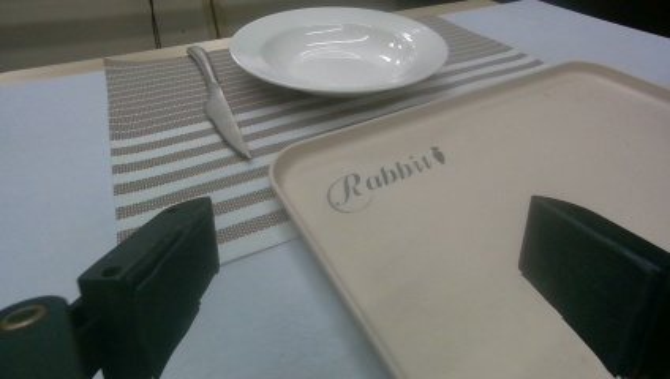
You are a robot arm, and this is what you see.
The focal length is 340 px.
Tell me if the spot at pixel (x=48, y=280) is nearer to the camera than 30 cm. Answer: yes
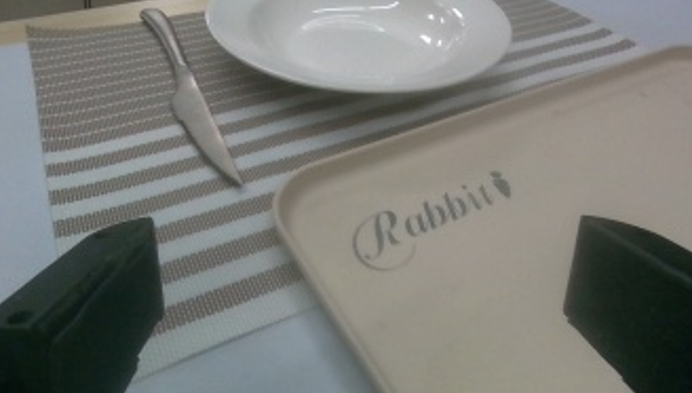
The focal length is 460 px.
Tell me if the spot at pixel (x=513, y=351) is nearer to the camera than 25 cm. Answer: yes
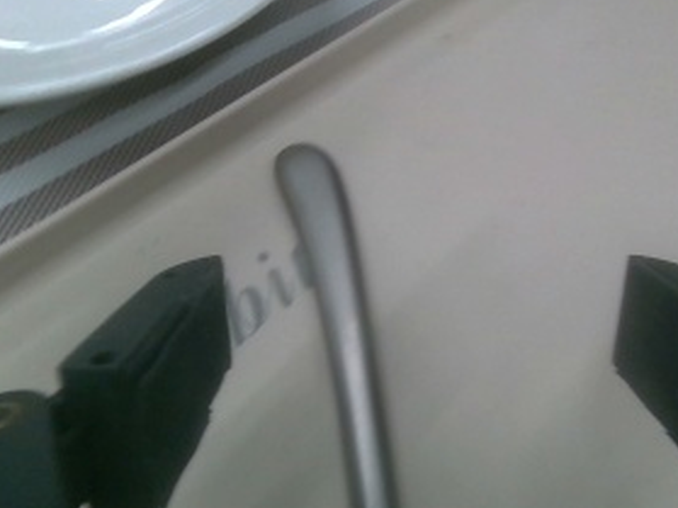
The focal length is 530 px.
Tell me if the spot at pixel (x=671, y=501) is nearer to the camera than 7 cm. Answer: no
